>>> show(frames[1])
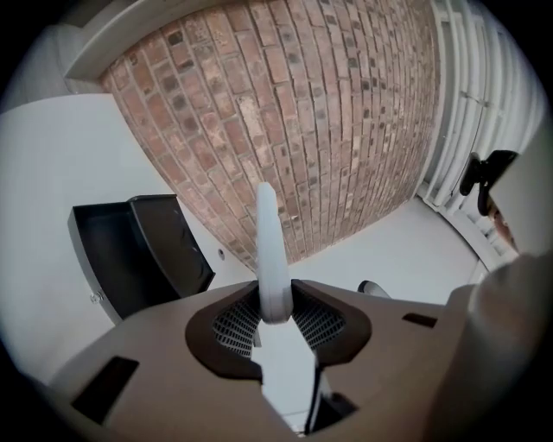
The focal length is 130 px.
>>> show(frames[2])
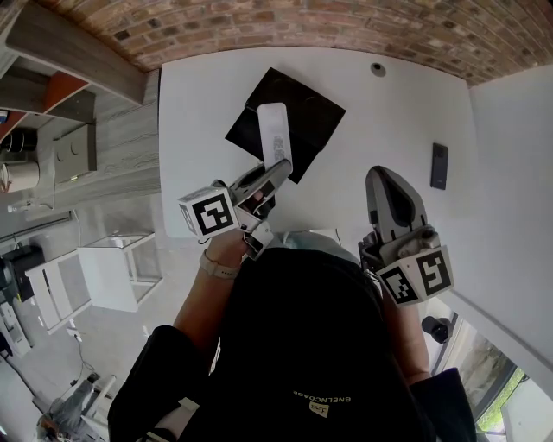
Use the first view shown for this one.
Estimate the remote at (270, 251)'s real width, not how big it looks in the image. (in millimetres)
23 mm.
